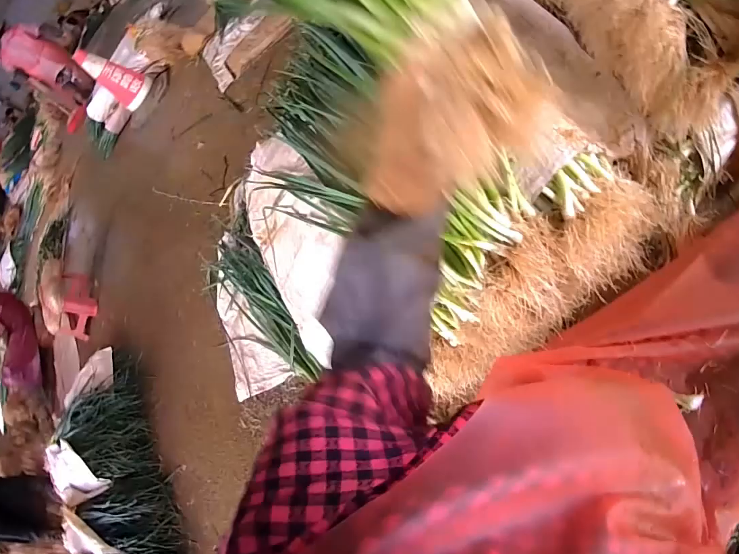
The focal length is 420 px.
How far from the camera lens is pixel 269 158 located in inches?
36.14

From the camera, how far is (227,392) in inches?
49.68

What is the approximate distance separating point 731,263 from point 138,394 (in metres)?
1.963

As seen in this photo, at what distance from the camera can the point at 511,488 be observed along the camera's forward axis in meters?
0.205

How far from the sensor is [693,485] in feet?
0.817

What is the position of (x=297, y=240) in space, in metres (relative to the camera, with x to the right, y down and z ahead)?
(-0.155, -0.077, 0.884)

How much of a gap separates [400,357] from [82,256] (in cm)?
291.6

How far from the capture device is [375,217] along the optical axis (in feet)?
1.086

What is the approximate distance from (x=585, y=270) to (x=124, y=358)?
187.3cm

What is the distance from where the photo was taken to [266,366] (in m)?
1.185

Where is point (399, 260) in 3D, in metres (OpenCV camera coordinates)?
(0.024, -0.013, 0.326)

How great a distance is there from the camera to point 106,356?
1.643 meters

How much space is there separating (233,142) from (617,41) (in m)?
1.504

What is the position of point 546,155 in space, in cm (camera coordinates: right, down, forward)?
(22.8, -16.1, 49.0)

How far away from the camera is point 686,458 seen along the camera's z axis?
0.262 m

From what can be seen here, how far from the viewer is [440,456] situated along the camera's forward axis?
225mm

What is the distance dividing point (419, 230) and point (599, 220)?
0.937 feet

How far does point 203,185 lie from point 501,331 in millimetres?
1514
